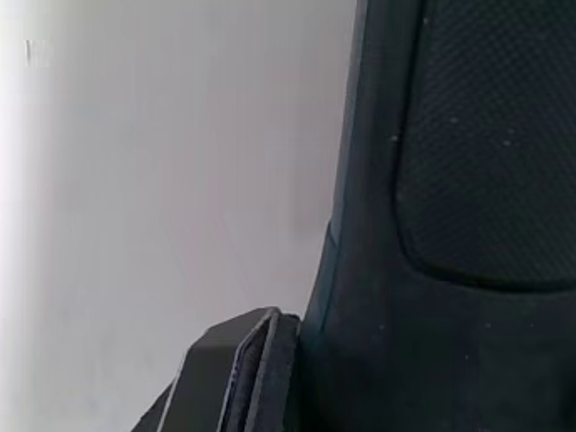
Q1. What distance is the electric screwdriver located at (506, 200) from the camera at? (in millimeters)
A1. Somewhere near 64 mm.

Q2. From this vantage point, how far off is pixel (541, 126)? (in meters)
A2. Maybe 0.062 m.

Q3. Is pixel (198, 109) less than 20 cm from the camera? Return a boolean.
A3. true

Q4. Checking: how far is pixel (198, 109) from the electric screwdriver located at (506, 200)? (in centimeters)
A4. Approximately 5.9 cm.

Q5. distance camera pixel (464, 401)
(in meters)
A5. It's about 0.070 m away.

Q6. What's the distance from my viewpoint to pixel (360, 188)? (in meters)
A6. It's 0.070 m away.

